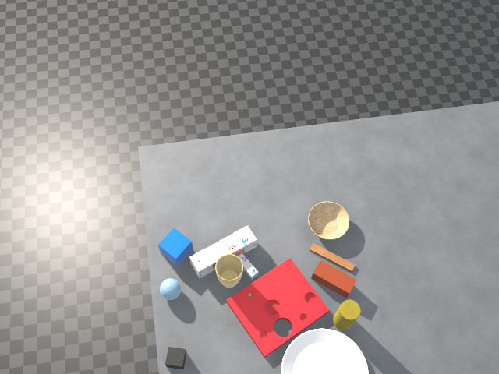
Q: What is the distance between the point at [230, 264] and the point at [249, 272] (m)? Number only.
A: 0.041
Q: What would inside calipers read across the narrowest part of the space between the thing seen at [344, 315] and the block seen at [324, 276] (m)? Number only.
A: 0.026
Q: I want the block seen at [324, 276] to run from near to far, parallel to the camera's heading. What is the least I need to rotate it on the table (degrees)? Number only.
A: 63
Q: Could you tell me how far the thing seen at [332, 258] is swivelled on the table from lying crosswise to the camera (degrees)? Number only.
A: 29
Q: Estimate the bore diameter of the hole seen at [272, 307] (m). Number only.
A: 0.030
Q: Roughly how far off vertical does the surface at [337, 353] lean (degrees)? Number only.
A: 90
